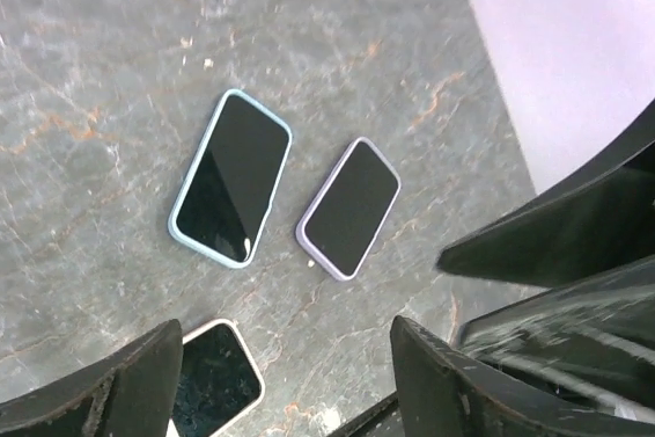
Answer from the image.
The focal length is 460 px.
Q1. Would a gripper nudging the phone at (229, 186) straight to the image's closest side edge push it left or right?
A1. left

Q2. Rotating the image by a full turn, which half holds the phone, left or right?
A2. left

